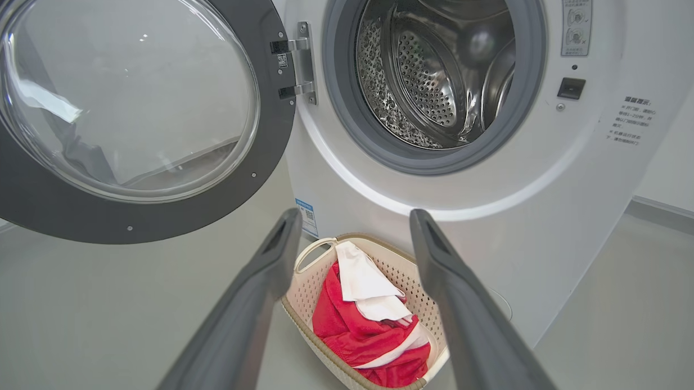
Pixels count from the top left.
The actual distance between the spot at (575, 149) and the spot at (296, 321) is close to 403 mm.
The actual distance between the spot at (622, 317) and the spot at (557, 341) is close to 169 mm.
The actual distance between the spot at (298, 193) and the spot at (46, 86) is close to 454 mm.
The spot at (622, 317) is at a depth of 534 mm.
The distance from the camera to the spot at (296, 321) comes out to 392 mm.
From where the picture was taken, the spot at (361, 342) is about 435 mm away.
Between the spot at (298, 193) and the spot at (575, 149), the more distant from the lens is the spot at (298, 193).
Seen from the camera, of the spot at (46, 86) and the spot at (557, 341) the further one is the spot at (557, 341).
